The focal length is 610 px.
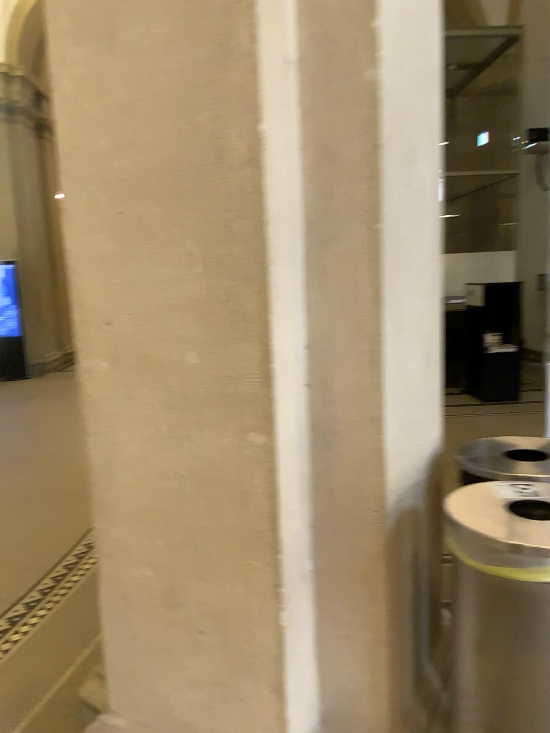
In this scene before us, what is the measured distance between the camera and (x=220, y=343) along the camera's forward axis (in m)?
1.28

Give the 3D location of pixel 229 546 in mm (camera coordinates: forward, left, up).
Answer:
(1354, 105, -406)

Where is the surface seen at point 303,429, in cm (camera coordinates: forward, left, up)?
(140, -6, -15)

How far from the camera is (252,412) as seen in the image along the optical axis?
4.17 ft

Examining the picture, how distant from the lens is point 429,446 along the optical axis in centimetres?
168

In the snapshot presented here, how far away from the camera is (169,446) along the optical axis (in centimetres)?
139

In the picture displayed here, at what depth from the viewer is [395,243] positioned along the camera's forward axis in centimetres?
136

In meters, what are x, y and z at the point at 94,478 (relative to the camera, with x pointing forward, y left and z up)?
(1.51, 0.45, -0.28)

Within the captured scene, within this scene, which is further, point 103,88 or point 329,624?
point 329,624

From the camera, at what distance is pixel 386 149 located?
1.30m

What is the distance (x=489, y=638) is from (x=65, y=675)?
5.15ft

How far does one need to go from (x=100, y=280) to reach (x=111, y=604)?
82cm

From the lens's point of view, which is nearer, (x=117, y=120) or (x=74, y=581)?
(x=117, y=120)

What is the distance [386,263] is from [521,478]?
0.71m

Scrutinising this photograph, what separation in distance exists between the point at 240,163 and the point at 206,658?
1118 mm

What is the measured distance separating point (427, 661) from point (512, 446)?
0.65 meters

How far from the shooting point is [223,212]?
1232mm

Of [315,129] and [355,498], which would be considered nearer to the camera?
[315,129]

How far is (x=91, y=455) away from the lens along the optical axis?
58.8 inches

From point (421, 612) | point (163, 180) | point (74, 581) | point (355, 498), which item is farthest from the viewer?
point (74, 581)

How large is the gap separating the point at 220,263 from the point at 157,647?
3.13ft

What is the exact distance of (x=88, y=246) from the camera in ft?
4.64

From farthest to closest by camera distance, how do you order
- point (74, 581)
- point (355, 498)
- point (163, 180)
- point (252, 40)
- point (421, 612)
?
point (74, 581), point (421, 612), point (355, 498), point (163, 180), point (252, 40)
